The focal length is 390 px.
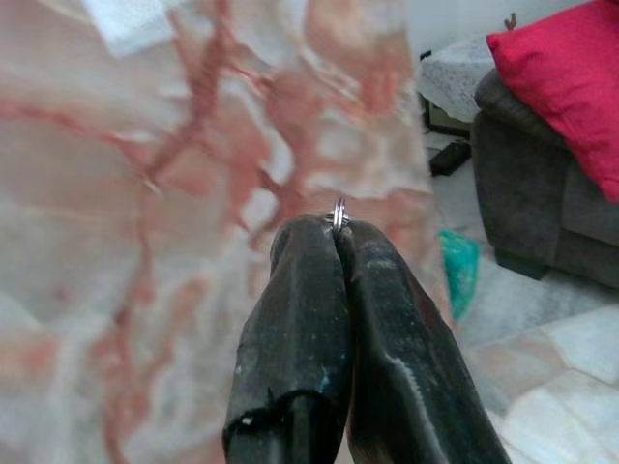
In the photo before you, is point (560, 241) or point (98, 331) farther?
point (560, 241)

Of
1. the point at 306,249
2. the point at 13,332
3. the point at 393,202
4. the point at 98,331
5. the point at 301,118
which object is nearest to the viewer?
the point at 306,249

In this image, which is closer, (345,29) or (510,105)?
(345,29)

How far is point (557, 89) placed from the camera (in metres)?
0.71

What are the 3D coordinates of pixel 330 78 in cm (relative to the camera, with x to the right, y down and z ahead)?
(1.5, -9.7, 25.8)

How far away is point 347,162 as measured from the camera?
0.29 m

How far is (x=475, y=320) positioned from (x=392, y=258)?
1.05 metres

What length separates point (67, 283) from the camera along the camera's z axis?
0.625 feet

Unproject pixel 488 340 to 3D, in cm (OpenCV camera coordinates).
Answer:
(44.9, 28.8, 94.9)

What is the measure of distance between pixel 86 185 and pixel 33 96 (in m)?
0.04

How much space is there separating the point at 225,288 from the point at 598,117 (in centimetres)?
74.3

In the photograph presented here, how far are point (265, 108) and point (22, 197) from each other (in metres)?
0.13

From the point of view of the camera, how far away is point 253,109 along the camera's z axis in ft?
0.75

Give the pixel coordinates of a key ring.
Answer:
(338,213)

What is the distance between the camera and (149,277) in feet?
0.71

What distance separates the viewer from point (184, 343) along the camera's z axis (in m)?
0.24

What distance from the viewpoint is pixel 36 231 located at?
6.97 inches

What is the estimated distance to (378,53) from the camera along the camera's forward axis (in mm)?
278
